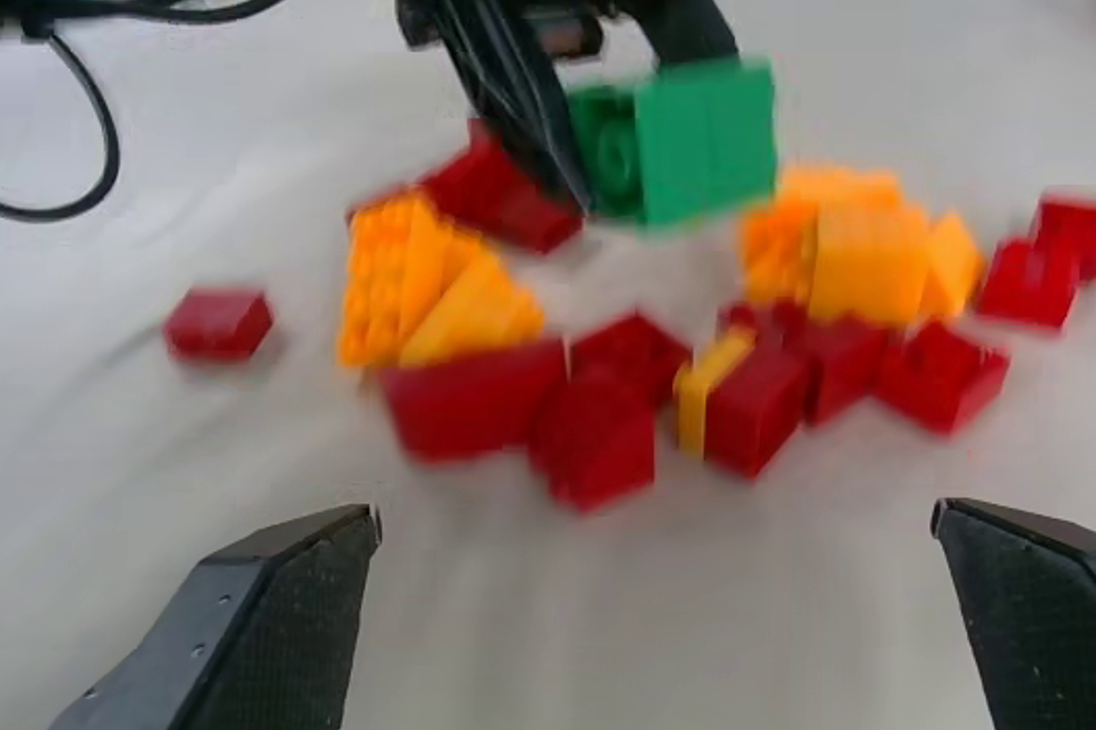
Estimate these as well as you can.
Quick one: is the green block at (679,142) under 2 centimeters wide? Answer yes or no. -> No
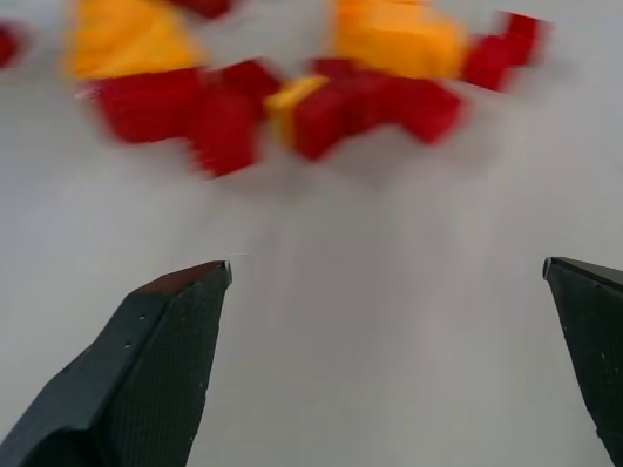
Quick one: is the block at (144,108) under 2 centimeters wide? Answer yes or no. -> No
